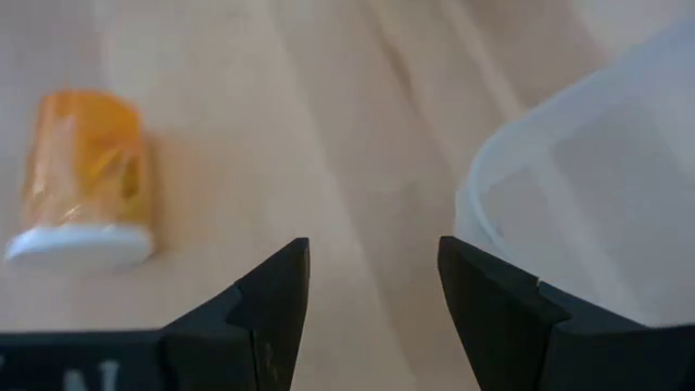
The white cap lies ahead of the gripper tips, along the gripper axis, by 2.6cm.
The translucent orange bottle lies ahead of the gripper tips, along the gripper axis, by 3.1cm.
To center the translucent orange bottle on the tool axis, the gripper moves 11.1cm left and 0.9cm up.
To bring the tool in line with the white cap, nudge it left.
